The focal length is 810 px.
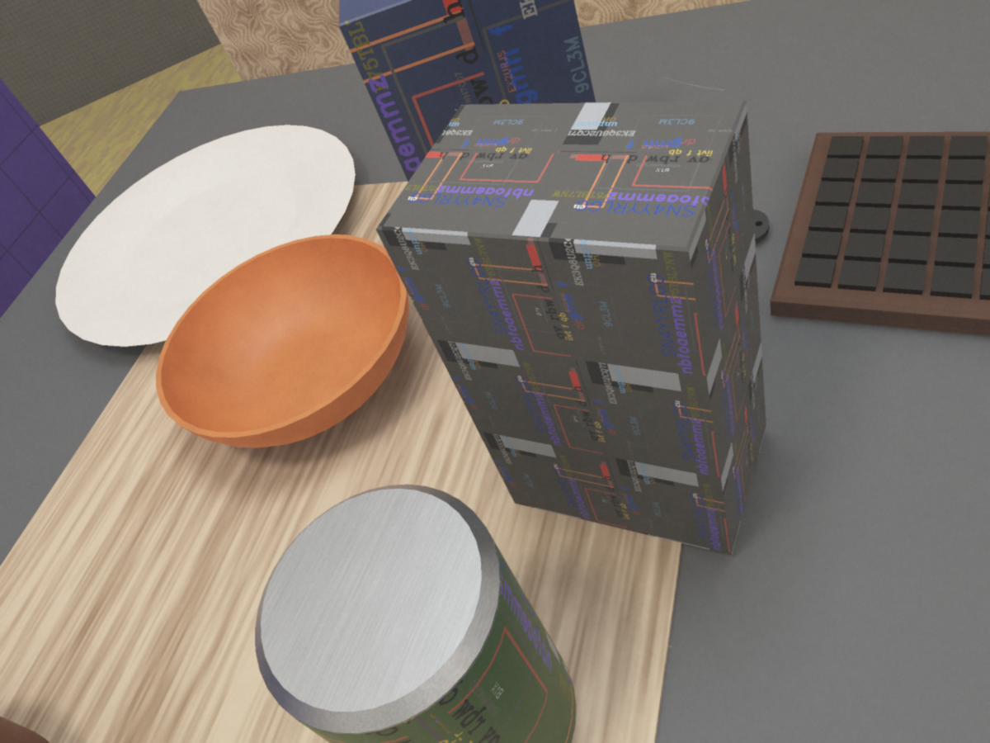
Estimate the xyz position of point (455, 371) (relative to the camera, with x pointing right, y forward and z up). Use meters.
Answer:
(-0.014, 0.293, 0.000)

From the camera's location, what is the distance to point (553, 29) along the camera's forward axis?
1.182 ft

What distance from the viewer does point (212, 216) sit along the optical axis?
23.21 inches

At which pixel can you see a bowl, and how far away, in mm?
(285, 343), 474 mm

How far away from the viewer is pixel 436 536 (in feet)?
0.761

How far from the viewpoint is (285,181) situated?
1.940 feet

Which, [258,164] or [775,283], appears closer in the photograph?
[775,283]

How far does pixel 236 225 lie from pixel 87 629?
0.961ft

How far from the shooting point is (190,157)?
2.091 ft

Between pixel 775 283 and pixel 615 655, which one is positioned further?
pixel 775 283

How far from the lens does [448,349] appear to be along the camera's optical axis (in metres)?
0.283

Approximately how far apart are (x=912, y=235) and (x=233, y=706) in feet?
1.209

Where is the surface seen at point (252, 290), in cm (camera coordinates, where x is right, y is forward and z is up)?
(-14.2, 47.5, 4.8)

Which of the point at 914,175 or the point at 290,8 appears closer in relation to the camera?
the point at 914,175

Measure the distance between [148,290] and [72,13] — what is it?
8.174 ft

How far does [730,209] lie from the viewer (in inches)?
9.26

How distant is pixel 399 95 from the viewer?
373mm

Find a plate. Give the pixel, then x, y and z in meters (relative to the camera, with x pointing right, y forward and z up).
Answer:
(199, 229), at (-0.213, 0.584, 0.102)

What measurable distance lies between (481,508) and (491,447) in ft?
0.162
